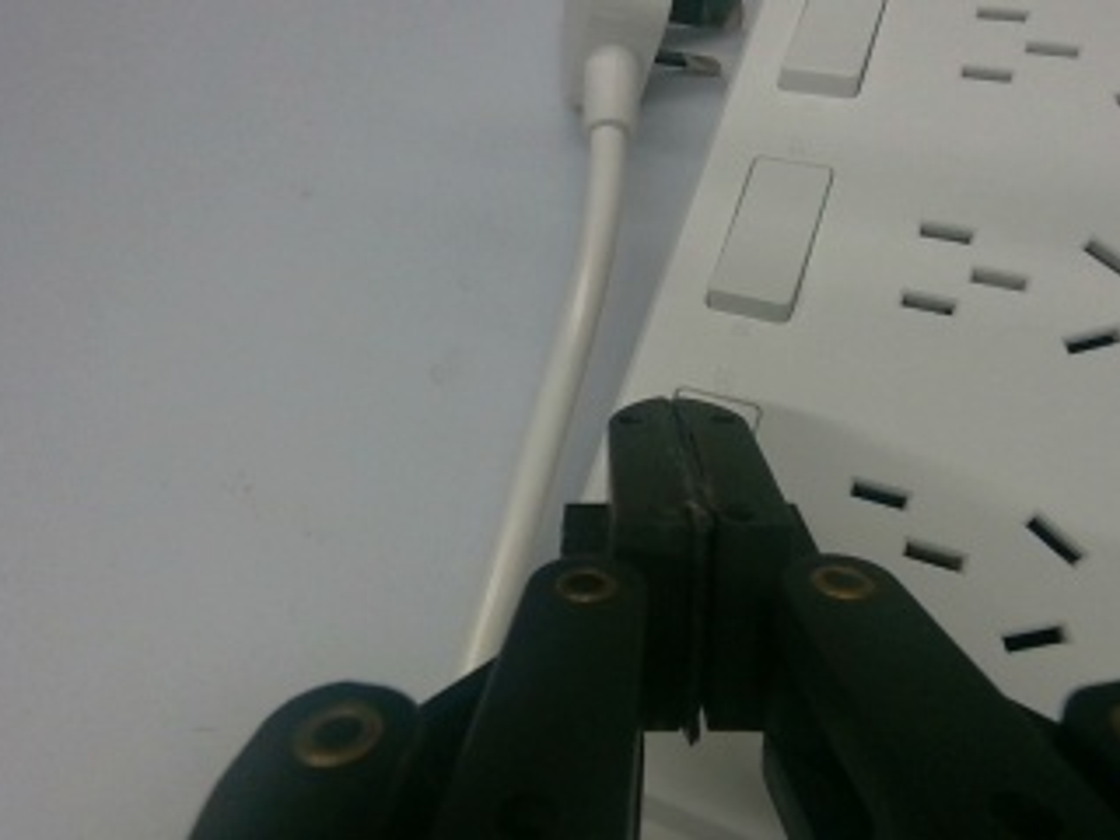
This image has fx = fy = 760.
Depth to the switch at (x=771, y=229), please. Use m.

0.127 m

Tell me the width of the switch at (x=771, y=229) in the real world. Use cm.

1.3 cm

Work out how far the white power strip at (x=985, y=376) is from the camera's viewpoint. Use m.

0.113 m

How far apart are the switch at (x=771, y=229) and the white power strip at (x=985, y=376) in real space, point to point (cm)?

4.1 cm

